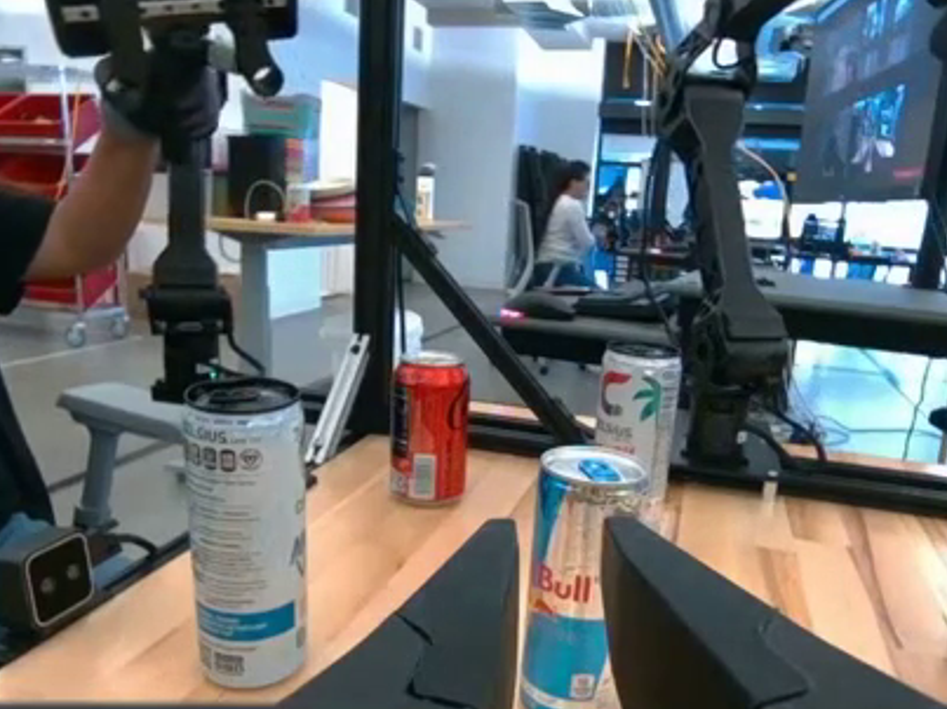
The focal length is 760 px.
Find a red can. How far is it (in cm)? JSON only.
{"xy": [431, 397], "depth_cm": 59.8}
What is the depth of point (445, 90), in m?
4.803
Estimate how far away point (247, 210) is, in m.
2.163
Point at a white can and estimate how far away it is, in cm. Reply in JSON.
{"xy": [633, 419], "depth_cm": 54.0}
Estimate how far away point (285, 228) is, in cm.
207.1
